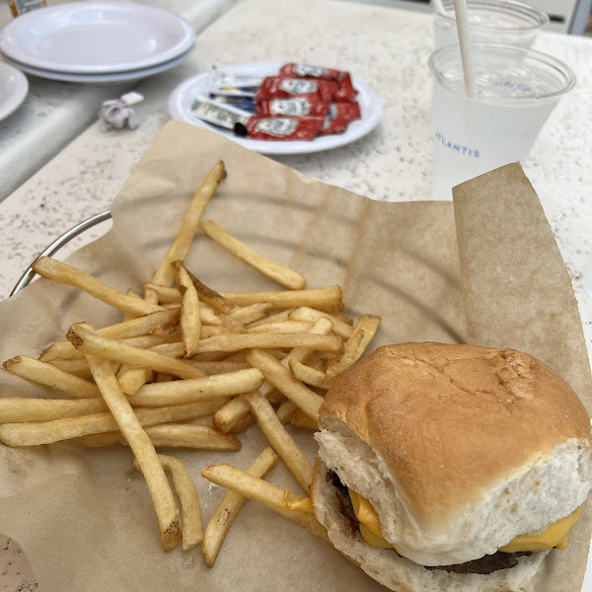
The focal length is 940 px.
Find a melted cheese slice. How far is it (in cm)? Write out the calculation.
Pixel: (513, 546)
Opposite edges: (355, 516), (566, 538)
Size in the image = √((566 − 355)² + (538 − 516)²) = 212 px
Actual size ≈ 8.8 cm
Distance from the camera = focal length × actual size ÷ size in the image = 940 × 8.8 ÷ 212 = 39.0 cm
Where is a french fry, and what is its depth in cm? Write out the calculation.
Pixel: (140, 452)
Opposite edges: (97, 357), (178, 543)
Size in the image = √((178 − 97)² + (543 − 357)²) = 203 px
Actual size ≈ 9.5 cm
Distance from the camera = focal length × actual size ÷ size in the image = 940 × 9.5 ÷ 203 = 44.0 cm
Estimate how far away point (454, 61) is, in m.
0.588
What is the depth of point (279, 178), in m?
0.556
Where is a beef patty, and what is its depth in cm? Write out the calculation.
Pixel: (456, 568)
Opposite edges: (328, 480), (513, 566)
Size in the image = √((513 − 328)² + (566 − 480)²) = 204 px
Actual size ≈ 8.5 cm
Distance from the camera = focal length × actual size ÷ size in the image = 940 × 8.5 ÷ 204 = 39.2 cm
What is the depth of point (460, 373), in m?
0.412
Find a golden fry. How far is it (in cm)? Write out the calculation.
Pixel: (170, 437)
Opposite edges: (69, 441), (237, 439)
Size in the image = √((237 − 69)² + (441 − 439)²) = 168 px
Actual size ≈ 8.3 cm
Distance from the camera = focal length × actual size ÷ size in the image = 940 × 8.3 ÷ 168 = 46.4 cm
